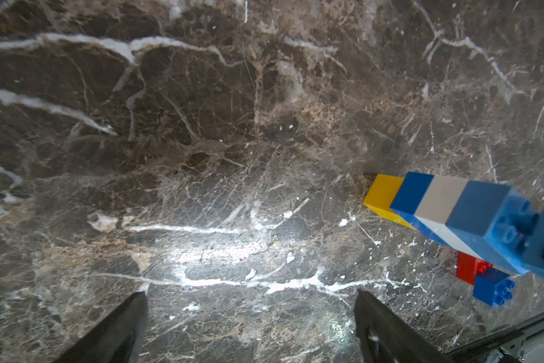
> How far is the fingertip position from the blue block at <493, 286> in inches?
13 in.
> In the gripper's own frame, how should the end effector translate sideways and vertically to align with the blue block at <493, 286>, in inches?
Right 12 in; down 5 in.
